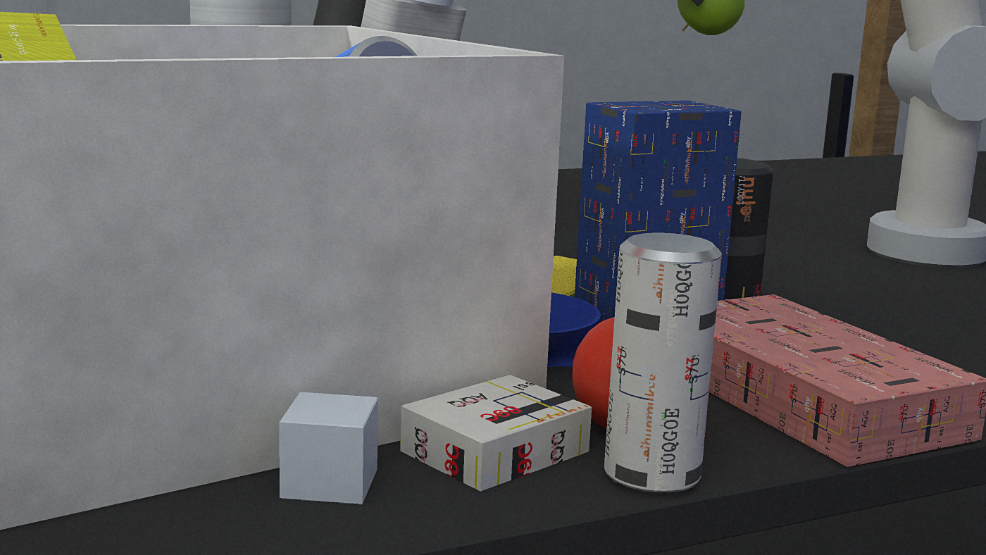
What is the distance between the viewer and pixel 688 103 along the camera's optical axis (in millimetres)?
898

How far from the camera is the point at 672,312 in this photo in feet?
1.98

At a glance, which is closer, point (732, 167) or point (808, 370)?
point (808, 370)

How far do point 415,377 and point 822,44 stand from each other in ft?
11.66

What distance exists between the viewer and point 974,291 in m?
1.08

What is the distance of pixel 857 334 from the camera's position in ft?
2.61

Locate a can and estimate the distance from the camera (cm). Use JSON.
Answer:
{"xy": [661, 362], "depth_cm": 61.1}

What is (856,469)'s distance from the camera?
682mm

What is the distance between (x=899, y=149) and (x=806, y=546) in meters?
2.26

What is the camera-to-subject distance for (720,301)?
0.86m

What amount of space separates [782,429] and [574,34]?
11.835 feet

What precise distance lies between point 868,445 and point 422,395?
0.849ft

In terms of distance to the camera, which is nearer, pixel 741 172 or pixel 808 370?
pixel 808 370

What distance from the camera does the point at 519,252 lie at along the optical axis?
70.9cm

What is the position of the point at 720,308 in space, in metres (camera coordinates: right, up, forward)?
(0.162, -0.022, 0.844)

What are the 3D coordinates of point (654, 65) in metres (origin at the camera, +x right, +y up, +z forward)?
(0.564, 0.738, 4.139)

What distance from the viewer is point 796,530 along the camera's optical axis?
2.09 meters

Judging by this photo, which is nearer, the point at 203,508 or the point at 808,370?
the point at 203,508
